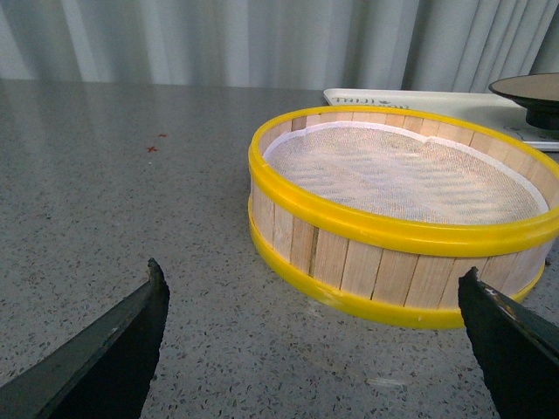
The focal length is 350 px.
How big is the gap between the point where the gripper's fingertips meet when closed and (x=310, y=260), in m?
0.101

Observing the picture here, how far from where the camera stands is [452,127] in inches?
12.66

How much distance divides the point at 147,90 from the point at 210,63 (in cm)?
13.7

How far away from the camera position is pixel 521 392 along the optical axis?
0.253 ft

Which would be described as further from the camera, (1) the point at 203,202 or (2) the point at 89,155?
(2) the point at 89,155

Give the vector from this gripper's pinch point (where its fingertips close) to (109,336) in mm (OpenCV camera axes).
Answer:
(-44, 4, -30)

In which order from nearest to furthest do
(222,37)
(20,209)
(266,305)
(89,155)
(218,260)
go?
(266,305)
(218,260)
(20,209)
(89,155)
(222,37)

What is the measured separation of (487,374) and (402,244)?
0.279 ft

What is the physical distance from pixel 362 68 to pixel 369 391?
26.51 inches

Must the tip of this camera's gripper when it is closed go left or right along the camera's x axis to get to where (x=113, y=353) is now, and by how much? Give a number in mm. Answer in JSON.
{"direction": "left", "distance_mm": 43}

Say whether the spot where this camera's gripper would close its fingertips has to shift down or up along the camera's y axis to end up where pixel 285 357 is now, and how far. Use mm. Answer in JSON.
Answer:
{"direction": "down", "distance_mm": 51}

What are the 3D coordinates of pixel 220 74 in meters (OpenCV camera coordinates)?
(-0.118, -0.283, 0.702)

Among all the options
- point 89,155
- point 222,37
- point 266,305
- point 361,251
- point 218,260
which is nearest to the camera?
point 361,251

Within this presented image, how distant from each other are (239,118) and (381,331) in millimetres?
405

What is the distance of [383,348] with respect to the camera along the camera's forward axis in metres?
0.184

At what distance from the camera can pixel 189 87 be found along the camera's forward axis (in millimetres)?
681

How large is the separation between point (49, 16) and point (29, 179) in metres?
0.493

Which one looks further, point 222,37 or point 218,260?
point 222,37

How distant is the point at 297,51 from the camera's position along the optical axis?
681 millimetres

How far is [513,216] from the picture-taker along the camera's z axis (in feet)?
0.810

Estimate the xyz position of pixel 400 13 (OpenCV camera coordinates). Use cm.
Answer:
(21.9, -36.4, 62.4)

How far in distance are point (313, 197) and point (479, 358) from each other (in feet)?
0.371

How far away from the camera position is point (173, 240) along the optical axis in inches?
10.08

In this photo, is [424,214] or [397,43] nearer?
[424,214]

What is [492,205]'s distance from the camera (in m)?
0.265

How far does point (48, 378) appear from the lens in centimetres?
6.2

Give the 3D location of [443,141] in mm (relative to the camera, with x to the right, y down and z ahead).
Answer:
(157, -70, 331)
